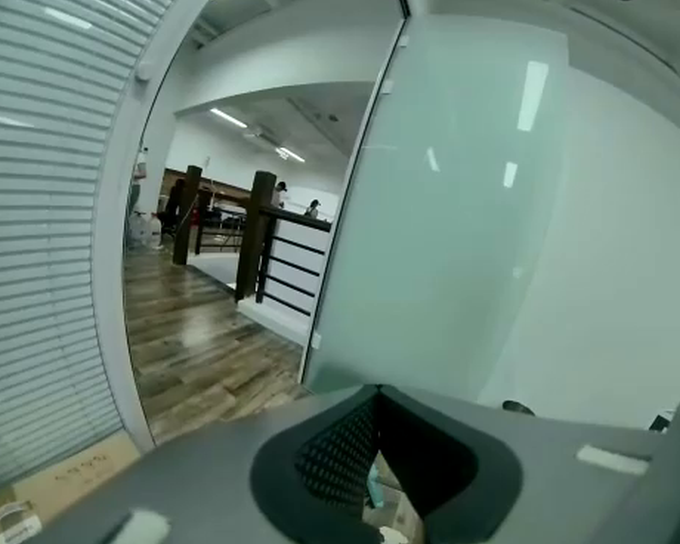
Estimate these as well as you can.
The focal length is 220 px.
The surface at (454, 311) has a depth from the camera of 83.6 centimetres.
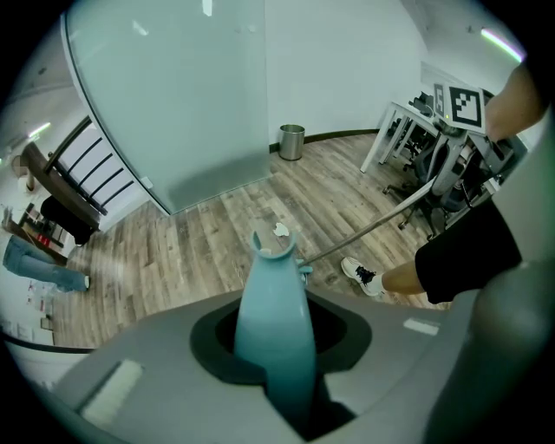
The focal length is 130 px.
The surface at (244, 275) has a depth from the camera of 67.2 centimetres.
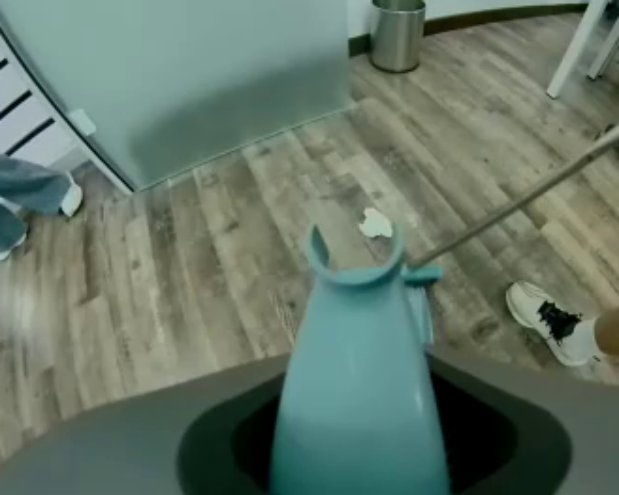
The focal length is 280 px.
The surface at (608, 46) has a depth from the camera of 74.1 centimetres.
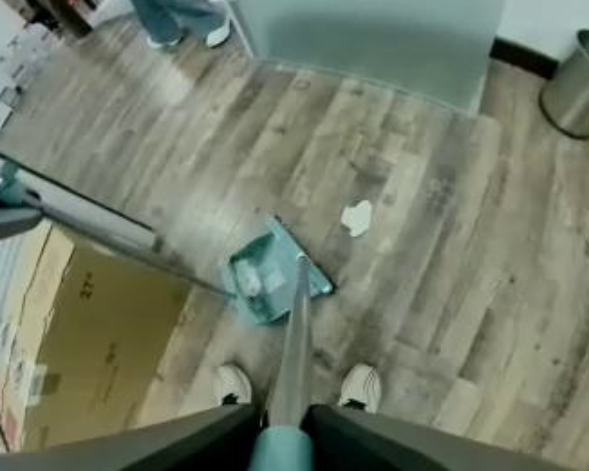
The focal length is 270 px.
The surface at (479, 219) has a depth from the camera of 69.7 centimetres.
